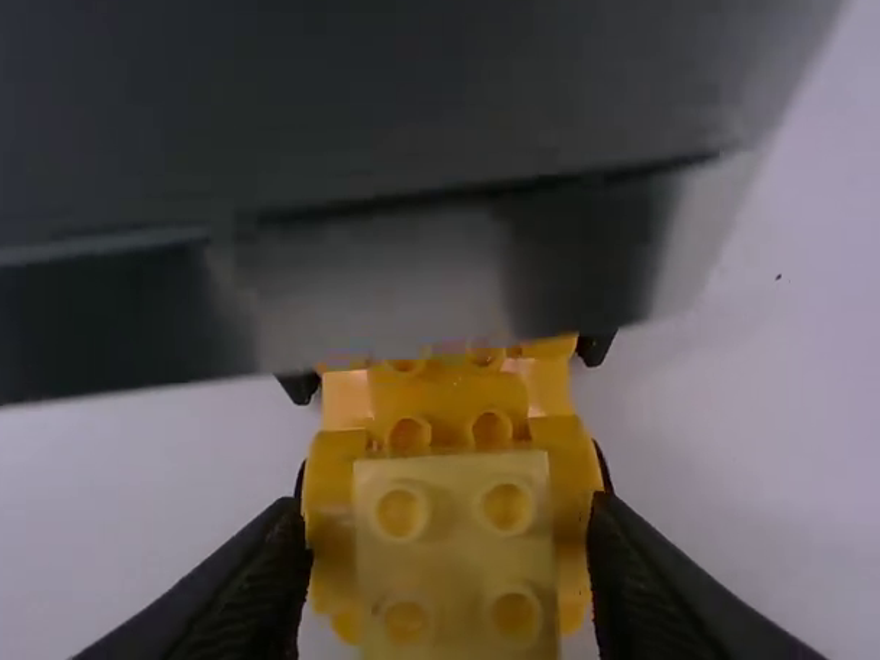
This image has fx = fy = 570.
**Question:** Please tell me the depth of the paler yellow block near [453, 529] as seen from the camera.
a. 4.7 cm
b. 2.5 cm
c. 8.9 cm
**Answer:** c. 8.9 cm

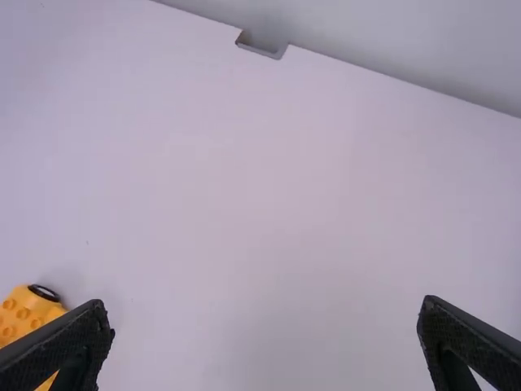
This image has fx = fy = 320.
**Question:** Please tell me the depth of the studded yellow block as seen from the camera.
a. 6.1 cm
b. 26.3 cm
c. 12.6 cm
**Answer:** b. 26.3 cm

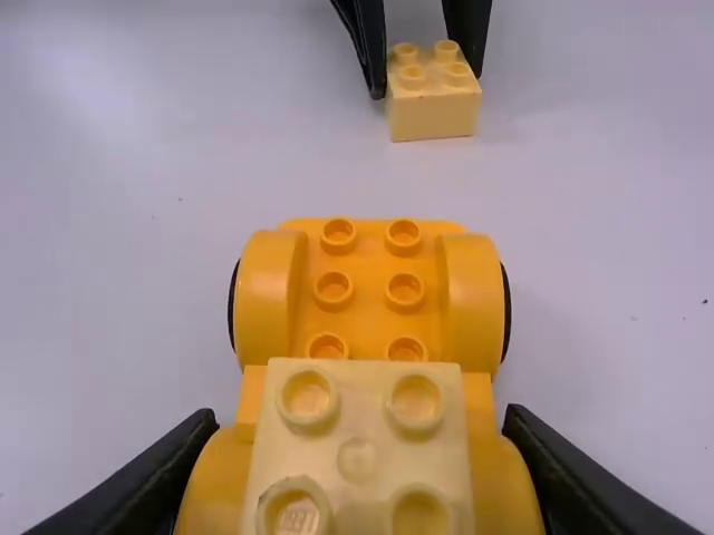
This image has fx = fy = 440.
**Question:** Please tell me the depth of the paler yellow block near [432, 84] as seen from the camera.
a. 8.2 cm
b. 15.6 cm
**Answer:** b. 15.6 cm

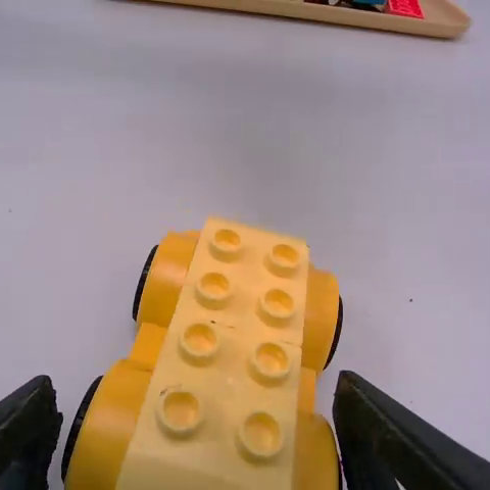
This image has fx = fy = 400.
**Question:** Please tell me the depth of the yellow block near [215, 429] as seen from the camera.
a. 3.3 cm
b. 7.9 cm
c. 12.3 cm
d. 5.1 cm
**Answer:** b. 7.9 cm

